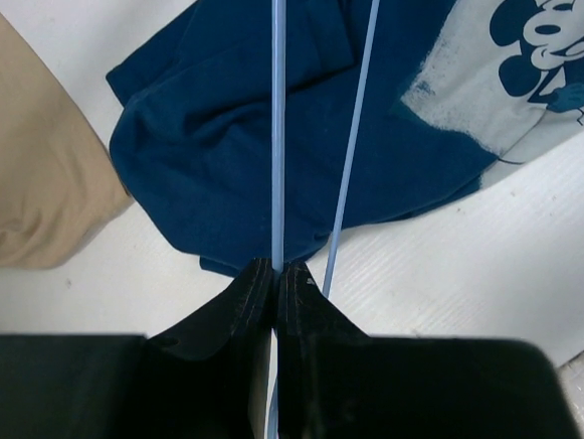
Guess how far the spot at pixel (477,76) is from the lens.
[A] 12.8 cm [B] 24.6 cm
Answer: [B] 24.6 cm
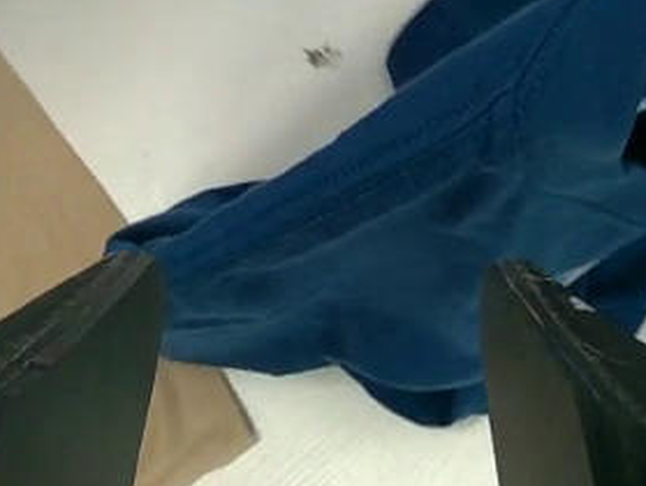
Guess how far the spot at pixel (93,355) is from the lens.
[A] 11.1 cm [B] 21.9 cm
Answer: [A] 11.1 cm
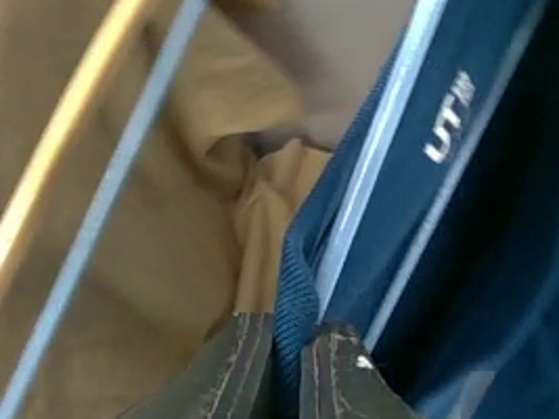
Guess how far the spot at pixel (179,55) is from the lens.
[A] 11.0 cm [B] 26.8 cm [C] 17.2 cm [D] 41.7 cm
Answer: [D] 41.7 cm
